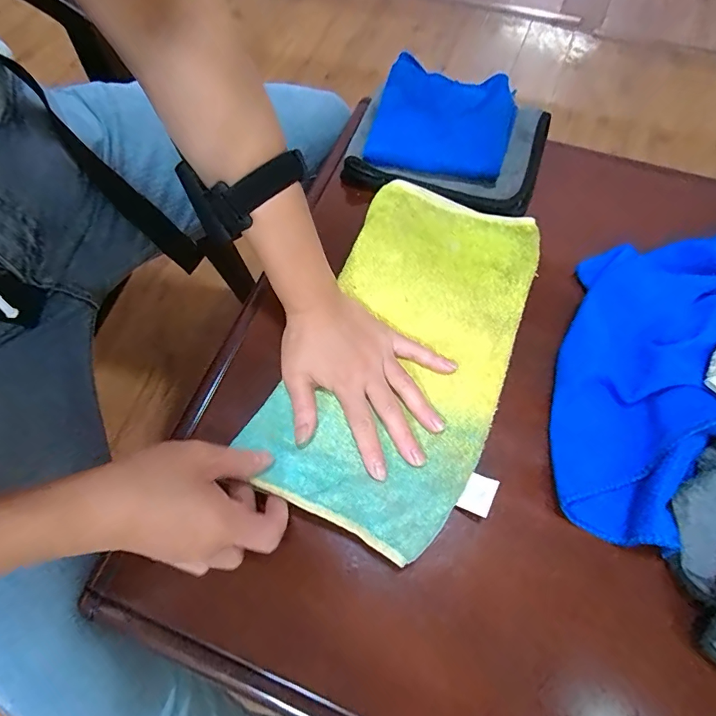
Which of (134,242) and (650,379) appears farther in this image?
(134,242)

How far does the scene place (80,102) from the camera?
16.01 inches

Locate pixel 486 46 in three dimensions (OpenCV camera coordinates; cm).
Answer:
(44.2, -107.4, 148.5)

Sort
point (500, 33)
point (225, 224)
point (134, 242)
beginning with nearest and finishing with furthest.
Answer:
point (225, 224)
point (134, 242)
point (500, 33)

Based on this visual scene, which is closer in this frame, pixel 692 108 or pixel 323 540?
pixel 323 540

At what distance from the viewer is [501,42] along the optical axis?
4.756 feet

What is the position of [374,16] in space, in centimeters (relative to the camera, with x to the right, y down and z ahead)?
(5.2, -108.6, 136.9)

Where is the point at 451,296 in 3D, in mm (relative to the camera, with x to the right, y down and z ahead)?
(85, -56, 390)

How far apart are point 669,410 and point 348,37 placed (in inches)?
63.29

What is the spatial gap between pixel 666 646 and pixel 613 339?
0.222 meters

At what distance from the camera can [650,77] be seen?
1236 millimetres

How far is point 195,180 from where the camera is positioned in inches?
13.50

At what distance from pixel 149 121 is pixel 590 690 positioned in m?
0.596

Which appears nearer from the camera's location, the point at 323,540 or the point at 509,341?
the point at 323,540

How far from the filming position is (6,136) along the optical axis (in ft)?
1.018

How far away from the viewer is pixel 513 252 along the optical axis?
40.8 cm

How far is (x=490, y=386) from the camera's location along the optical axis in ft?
1.139

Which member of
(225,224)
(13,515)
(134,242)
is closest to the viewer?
(13,515)

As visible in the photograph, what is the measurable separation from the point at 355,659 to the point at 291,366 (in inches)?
8.24

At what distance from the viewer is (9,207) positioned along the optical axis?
306mm

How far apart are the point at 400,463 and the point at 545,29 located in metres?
1.613

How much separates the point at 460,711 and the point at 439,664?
0.028 metres

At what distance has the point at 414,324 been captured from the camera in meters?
0.380
